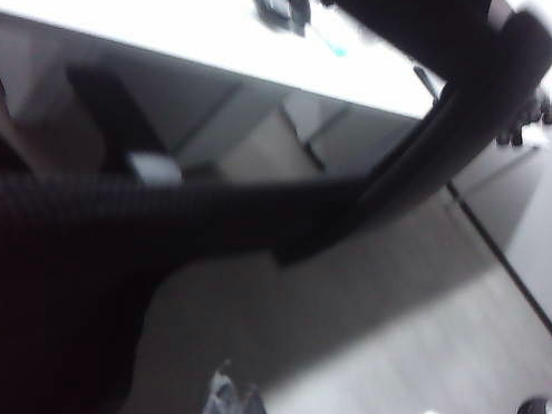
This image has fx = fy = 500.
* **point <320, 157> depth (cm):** 227
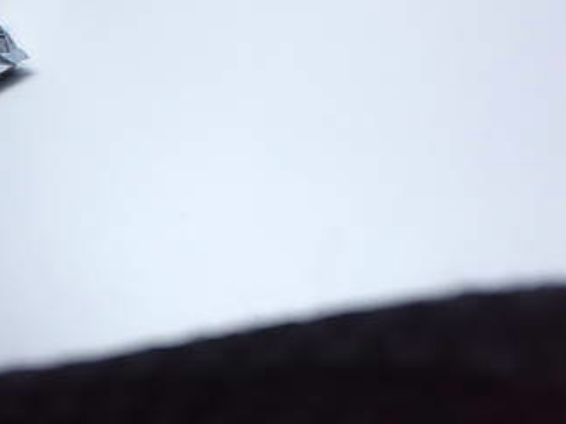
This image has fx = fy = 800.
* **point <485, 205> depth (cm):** 38
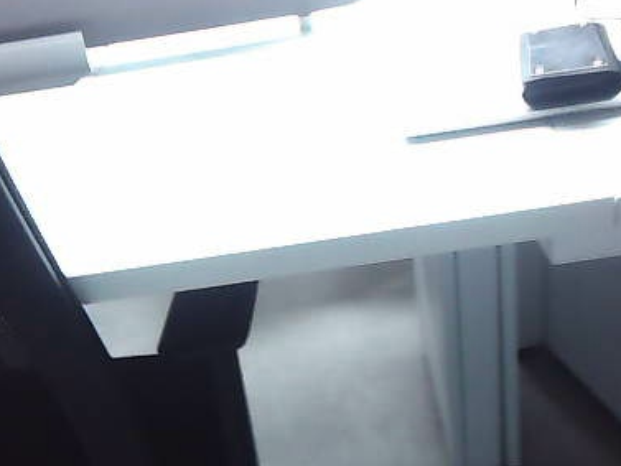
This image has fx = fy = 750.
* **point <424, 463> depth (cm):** 129
